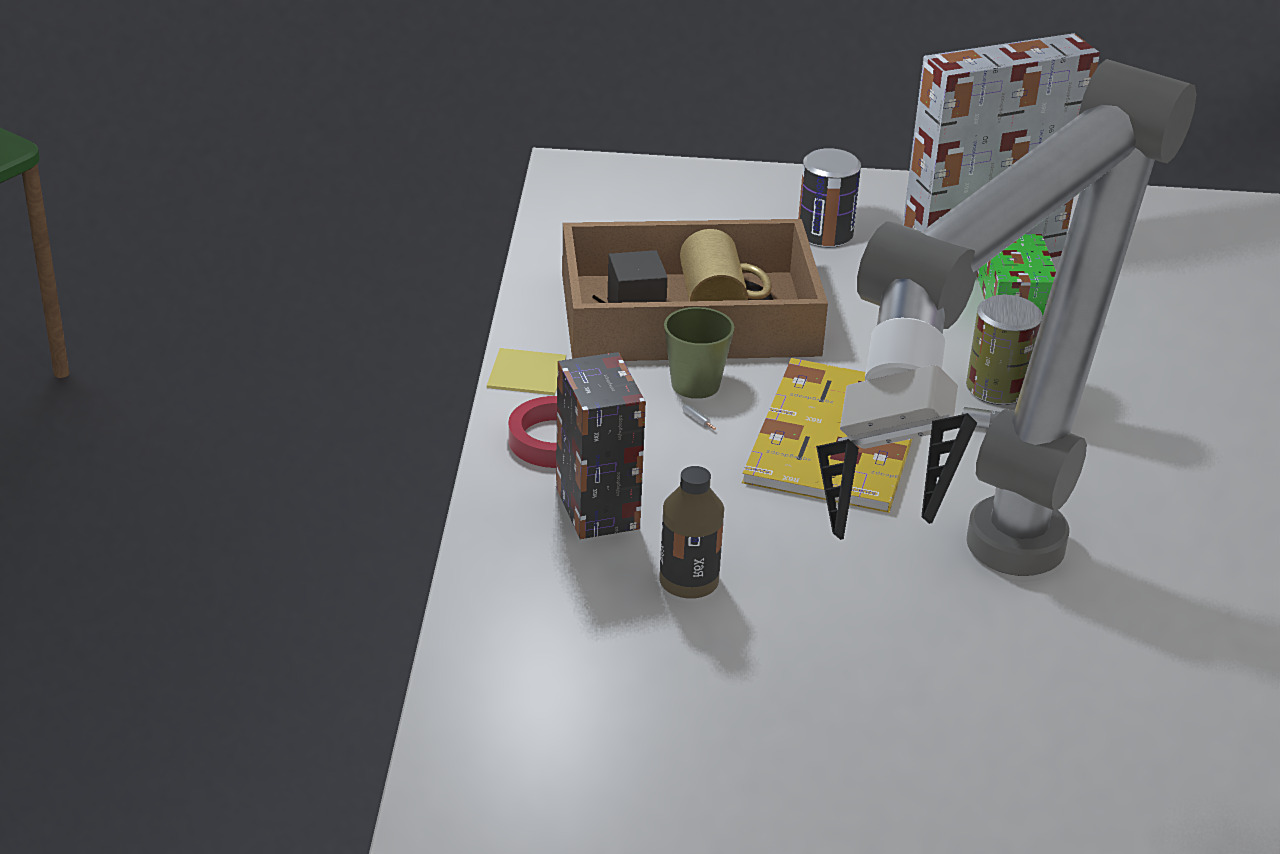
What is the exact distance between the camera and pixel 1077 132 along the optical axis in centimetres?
192.8

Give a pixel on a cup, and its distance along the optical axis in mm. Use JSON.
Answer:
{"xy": [697, 350], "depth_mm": 2307}

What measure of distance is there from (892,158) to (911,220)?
2000mm

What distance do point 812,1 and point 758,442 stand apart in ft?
10.380

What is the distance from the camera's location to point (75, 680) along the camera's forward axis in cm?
307.2

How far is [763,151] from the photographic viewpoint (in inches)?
178.65

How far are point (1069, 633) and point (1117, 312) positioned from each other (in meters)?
0.634

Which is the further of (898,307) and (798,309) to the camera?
(798,309)

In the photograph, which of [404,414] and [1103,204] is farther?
[404,414]

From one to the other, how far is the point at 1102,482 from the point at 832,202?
0.563m

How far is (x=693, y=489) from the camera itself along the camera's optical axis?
2.006m

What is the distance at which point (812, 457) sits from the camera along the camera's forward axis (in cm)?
224.8

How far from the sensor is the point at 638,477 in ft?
6.935

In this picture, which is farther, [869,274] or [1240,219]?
[1240,219]

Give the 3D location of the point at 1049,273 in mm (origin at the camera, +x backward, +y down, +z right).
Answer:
(-2493, -188, 501)

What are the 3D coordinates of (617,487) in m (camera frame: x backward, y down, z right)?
(-2.113, 0.063, -0.023)

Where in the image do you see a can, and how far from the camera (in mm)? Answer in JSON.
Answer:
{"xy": [1002, 348], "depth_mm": 2320}

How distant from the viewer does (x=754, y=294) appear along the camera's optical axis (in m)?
2.474

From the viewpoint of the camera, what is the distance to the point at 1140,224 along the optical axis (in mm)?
2730
